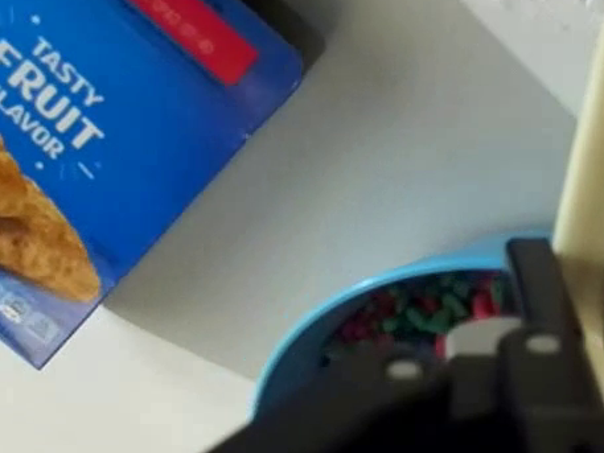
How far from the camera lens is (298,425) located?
0.110m

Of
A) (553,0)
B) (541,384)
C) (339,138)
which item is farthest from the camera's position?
(339,138)

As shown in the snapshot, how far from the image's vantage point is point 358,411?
11.2cm

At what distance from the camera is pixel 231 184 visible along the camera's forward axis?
33.5cm

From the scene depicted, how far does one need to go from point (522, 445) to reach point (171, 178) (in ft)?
0.665

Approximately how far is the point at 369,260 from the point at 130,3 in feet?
0.394

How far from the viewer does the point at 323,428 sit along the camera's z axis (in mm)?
109

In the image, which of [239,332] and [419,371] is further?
[239,332]

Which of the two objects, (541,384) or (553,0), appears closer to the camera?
(541,384)

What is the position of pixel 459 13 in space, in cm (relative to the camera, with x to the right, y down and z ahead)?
(4.5, -6.1, 27.3)

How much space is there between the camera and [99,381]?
415 mm

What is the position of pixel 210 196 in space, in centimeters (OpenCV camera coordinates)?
(-3.1, -1.1, 34.1)

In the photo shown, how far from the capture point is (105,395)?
418mm

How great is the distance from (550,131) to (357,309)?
0.257ft

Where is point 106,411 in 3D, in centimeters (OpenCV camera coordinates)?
(-8.2, 7.8, 42.5)

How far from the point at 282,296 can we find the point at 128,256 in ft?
0.217

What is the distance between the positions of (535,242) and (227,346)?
0.230 metres

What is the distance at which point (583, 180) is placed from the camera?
0.481 feet

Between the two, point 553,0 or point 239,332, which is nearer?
point 553,0

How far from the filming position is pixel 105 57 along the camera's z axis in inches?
10.83

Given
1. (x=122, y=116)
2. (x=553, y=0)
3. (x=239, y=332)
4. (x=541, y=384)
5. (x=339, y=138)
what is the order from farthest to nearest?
(x=239, y=332) → (x=339, y=138) → (x=122, y=116) → (x=553, y=0) → (x=541, y=384)

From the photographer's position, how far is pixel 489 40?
274 mm
